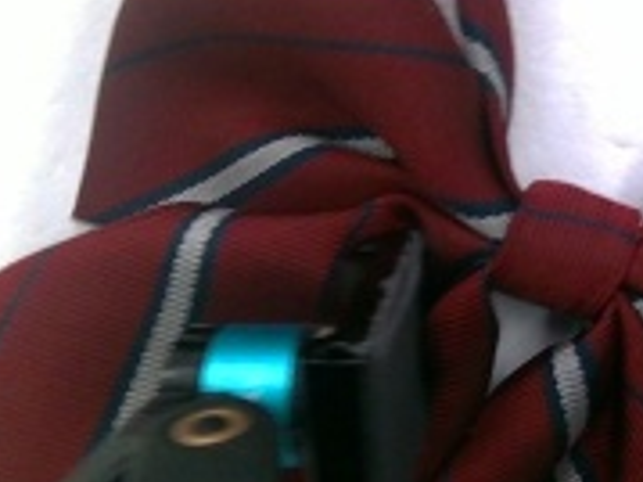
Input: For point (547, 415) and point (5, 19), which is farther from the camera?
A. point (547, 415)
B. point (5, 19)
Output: B. point (5, 19)
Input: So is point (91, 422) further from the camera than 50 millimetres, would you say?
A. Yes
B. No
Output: A. Yes
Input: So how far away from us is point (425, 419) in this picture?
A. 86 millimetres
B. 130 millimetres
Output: A. 86 millimetres
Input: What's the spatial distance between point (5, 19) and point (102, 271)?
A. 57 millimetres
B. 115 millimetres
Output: A. 57 millimetres
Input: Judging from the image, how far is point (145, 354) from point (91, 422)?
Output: 10 millimetres.
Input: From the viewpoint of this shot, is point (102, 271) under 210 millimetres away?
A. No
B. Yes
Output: B. Yes
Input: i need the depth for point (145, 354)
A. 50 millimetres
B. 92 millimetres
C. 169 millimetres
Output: B. 92 millimetres
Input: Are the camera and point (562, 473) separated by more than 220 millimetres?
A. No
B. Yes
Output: A. No
